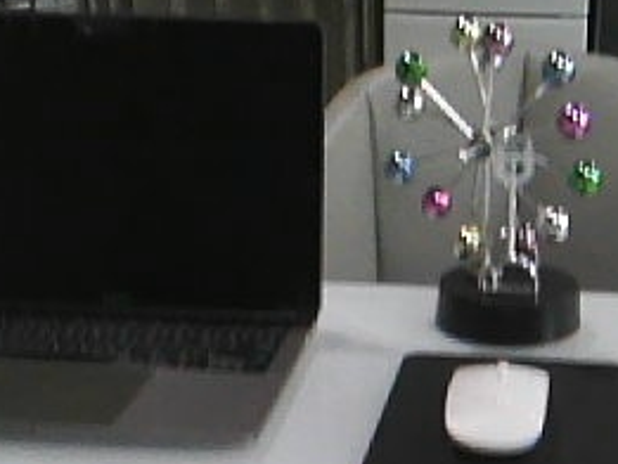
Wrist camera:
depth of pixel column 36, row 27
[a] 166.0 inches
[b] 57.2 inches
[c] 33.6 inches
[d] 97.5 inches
[c]

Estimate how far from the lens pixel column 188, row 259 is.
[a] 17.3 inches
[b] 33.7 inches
[b]

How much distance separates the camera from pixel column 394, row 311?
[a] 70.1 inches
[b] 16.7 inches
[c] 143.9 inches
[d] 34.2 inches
[d]

